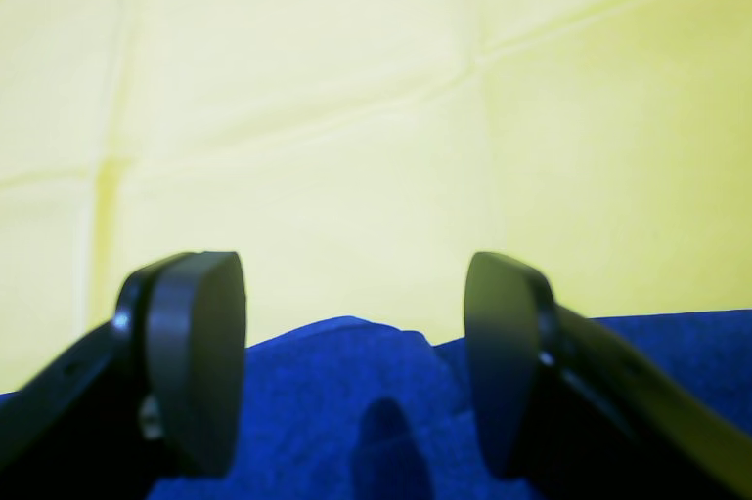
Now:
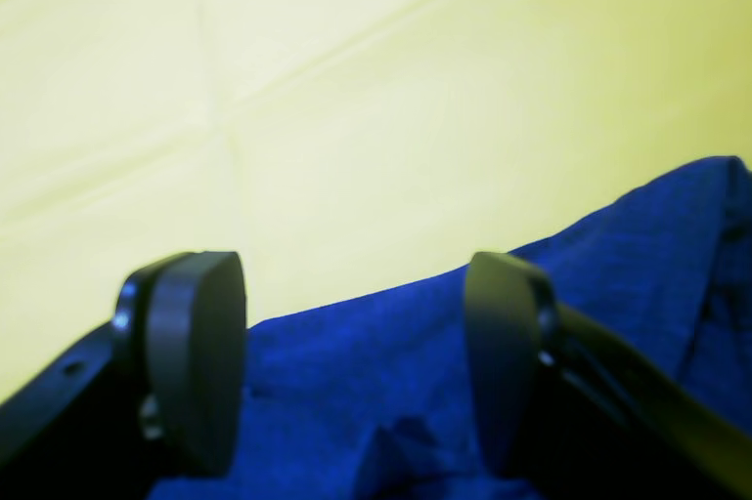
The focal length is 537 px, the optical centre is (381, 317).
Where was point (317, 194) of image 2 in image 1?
[597, 176]
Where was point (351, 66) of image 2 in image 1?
[662, 15]
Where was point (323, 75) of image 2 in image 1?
[619, 23]
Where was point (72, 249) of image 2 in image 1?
[269, 194]
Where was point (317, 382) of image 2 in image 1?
hidden
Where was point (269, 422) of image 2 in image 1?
hidden
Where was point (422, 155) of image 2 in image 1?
out of view
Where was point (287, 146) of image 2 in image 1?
[559, 109]
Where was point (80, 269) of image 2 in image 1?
[277, 218]
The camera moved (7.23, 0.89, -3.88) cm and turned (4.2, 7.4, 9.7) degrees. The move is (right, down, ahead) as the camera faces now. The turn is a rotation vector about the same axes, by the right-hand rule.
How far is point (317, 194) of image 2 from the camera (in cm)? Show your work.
Same point in image 1: (597, 176)
Lens distortion: small
Corrected for the turn = (597, 176) rotated by (-4.2, -7.4, -9.7) degrees = (496, 195)
Disparity in x = 496 - 317 = 179 px
Pixels from centre = 496 - 381 = 115 px
Depth = (focal length · move right - pixels from centre · move ahead) / disparity = (537 · 7.23 - 115 · (-3.88)) / 179 = (3882.51 - (-446.2)) / 179 = 4328.71 / 179 = 24.2 cm
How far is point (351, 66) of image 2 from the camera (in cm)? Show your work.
Same point in image 1: (662, 15)
Lens distortion: small
Corrected for the turn = (662, 15) rotated by (-4.2, -7.4, -9.7) degrees = (525, 45)
Disparity in x = 525 - 351 = 174 px
Pixels from centre = 525 - 381 = 144 px
Depth = (focal length · move right - pixels from centre · move ahead) / disparity = (537 · 7.23 - 144 · (-3.88)) / 174 = (3882.51 - (-558.72)) / 174 = 4441.23 / 174 = 25.5 cm
